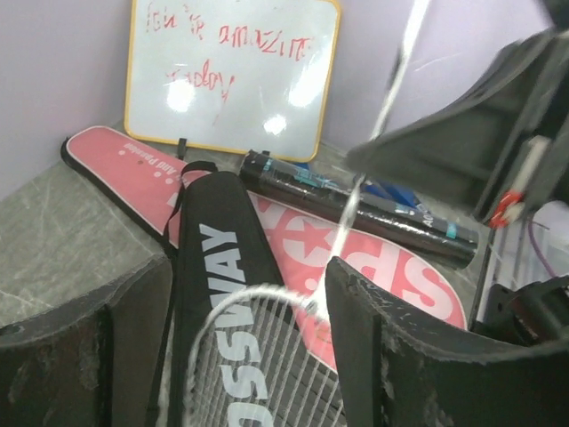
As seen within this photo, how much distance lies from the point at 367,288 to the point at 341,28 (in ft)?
2.203

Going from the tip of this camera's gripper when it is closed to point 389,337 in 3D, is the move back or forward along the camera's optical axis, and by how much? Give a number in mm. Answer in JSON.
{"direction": "back", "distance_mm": 73}

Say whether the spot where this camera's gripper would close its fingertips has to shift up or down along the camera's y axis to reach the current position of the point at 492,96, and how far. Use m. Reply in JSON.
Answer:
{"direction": "up", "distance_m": 0.081}

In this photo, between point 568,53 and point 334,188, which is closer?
point 568,53

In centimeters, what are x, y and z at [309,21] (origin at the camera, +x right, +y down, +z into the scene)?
(4.2, -32.5, 65.3)

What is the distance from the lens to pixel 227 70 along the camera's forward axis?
2.168 ft

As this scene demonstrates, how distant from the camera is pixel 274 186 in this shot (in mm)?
629

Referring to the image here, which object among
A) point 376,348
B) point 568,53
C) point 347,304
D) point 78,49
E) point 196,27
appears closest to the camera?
point 376,348

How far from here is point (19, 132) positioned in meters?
0.551

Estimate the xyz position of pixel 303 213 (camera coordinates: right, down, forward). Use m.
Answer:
(0.030, -0.001, 0.629)

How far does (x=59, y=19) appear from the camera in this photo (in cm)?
52.8

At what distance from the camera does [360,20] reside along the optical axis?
2.149 ft

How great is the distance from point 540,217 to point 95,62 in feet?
2.755

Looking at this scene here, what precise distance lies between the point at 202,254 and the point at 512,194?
0.397 meters

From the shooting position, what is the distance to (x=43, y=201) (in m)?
0.580

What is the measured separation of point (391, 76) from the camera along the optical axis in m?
0.690

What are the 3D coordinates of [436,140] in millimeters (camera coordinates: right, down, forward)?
(88, -42, 228)

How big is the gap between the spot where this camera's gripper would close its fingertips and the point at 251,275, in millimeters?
365

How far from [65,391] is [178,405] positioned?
16.07 inches

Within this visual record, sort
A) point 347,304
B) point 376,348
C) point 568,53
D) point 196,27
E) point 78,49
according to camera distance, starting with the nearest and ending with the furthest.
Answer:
1. point 376,348
2. point 347,304
3. point 568,53
4. point 78,49
5. point 196,27

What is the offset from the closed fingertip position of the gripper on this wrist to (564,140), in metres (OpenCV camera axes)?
(0.154, -0.055, 0.049)

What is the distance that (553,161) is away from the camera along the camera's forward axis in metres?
0.201

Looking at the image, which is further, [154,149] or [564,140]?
[154,149]

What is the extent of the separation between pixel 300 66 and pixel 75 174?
0.426 metres

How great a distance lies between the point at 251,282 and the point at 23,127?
417 mm

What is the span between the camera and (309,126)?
69.1cm

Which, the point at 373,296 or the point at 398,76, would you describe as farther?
the point at 398,76
